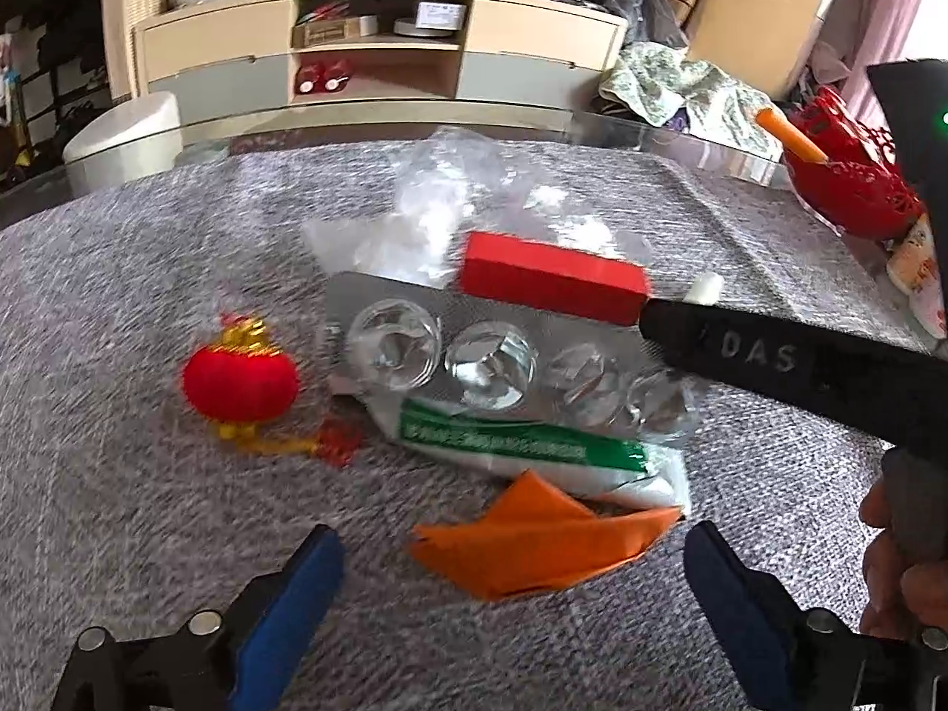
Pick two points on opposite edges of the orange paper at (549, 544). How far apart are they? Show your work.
True size ≈ 3.3 cm
Edge pixels: (520, 475), (568, 587)
Size in pixels = √((568 − 520)² + (587 − 475)²) = 122 px
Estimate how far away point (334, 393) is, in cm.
13.7
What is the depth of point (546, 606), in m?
0.12
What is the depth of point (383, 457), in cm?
13.4
